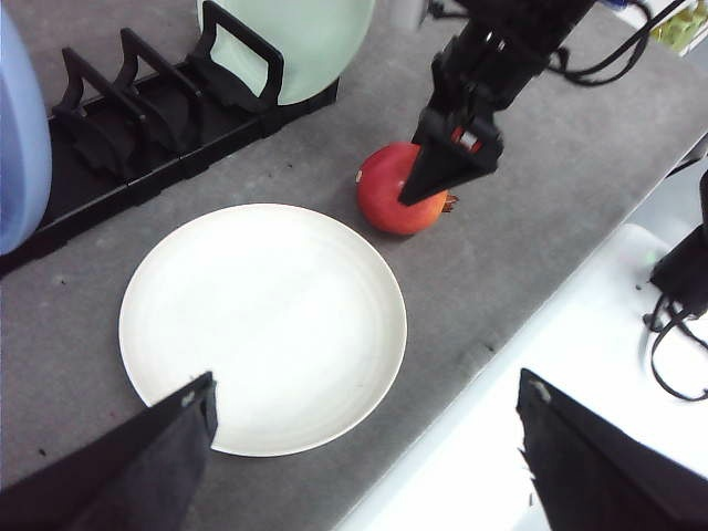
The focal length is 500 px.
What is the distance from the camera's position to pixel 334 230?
1.403 feet

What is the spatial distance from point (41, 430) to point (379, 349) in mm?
229

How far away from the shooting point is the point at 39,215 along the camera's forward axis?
0.315m

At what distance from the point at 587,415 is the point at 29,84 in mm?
309

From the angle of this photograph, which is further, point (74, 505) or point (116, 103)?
point (116, 103)

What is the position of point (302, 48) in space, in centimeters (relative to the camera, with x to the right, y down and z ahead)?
(-6.4, -21.2, 49.3)

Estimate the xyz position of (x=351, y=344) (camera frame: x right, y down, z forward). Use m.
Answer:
(-0.013, 0.062, 0.387)

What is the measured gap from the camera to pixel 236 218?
413 mm

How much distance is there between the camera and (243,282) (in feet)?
1.314

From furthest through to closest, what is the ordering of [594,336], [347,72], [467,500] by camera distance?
1. [347,72]
2. [594,336]
3. [467,500]

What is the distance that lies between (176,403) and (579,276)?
1.472ft

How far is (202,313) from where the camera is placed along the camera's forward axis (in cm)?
37.8

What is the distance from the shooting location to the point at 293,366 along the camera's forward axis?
1.209 feet

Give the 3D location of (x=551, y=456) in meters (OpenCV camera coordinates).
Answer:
(0.038, 0.040, 0.104)

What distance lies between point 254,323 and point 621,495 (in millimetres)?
327

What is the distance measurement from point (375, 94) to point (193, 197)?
0.805 feet

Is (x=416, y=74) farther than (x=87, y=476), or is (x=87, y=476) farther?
(x=416, y=74)

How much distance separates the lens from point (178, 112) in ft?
1.567

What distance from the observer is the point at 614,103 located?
653 mm

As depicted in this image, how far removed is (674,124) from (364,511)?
617 millimetres

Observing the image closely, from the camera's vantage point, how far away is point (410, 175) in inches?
15.40

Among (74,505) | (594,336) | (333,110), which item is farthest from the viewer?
(333,110)

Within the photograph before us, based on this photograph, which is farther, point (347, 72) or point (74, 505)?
point (347, 72)
